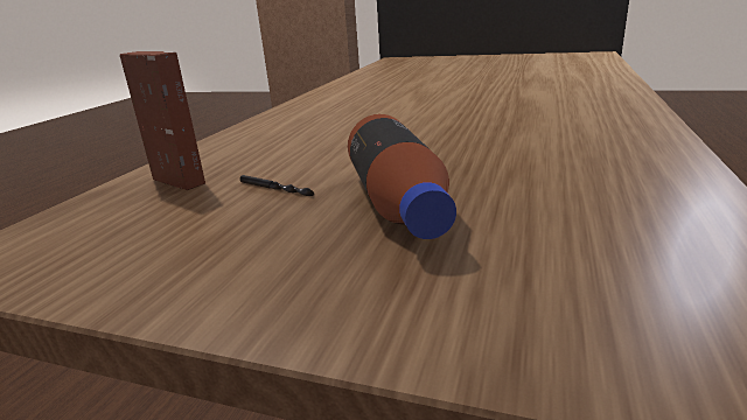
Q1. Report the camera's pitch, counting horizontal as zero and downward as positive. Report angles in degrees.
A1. 24

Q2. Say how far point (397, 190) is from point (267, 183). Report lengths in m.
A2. 0.150

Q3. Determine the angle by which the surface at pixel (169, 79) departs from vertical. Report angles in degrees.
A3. 0

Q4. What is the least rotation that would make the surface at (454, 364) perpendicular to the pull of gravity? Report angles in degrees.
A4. 0

